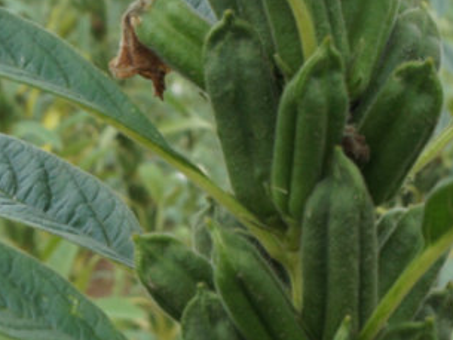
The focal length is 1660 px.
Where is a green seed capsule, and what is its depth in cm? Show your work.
Pixel: (244, 110)
Opposite edges: (229, 14), (260, 218)
Apparent size = √((260 − 229)² + (218 − 14)²) = 206 px
Physical size ≈ 2.7 cm
Distance from the camera = focal length × physical size / apparent size = 1660 × 2.7 / 206 = 21.8 cm
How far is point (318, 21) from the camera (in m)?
0.217
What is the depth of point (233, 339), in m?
0.220
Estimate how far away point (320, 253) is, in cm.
21.6
